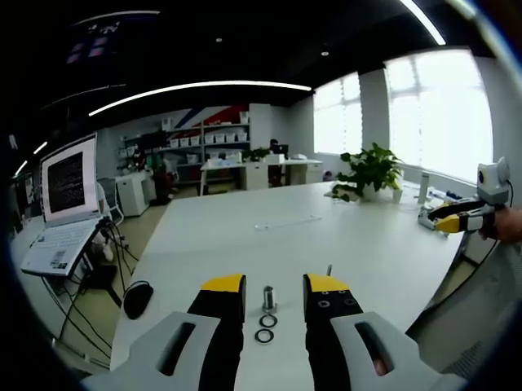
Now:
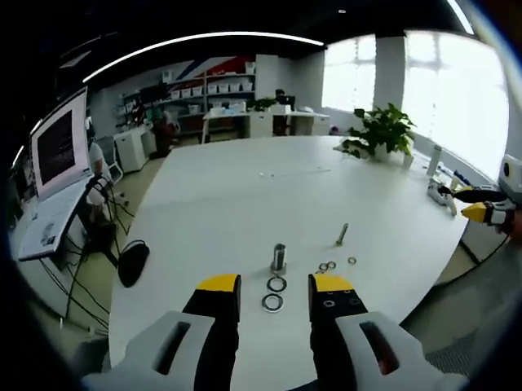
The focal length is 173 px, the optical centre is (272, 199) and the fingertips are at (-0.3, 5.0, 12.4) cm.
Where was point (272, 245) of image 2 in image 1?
[263, 288]
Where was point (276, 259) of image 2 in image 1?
[267, 299]
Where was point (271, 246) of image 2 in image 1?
[263, 289]
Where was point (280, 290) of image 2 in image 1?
[272, 326]
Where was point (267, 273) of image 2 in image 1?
[260, 312]
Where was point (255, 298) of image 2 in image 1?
[249, 333]
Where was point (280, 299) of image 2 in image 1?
[272, 334]
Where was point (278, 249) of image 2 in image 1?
[267, 291]
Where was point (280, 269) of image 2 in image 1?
[271, 308]
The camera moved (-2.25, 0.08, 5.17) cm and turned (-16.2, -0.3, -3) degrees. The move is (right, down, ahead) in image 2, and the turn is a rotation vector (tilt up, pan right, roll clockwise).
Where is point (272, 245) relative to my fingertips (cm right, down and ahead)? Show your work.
In image 1: (263, 288)
Lens distortion: too large to triangulate
Depth ≈ 35.8 cm
Right of the camera ≈ 0.1 cm
Down from the camera ≈ 9.9 cm
Offset = (right, down, depth) − fingertips = (0.1, 9.9, 35.8) − (-0.3, 5.0, 12.4) = (0.4, 4.9, 23.4) cm
Is that point where the fingertips would close? no
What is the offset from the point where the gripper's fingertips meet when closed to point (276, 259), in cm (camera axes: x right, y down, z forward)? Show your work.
In image 1: (267, 299)
Lens distortion: too large to triangulate
Depth ≈ 27.7 cm
Right of the camera ≈ 0.8 cm
Down from the camera ≈ 10.1 cm
Offset = (right, down, depth) − fingertips = (0.8, 10.1, 27.7) − (-0.3, 5.0, 12.4) = (1.1, 5.1, 15.3) cm
Is that point where the fingertips would close? no
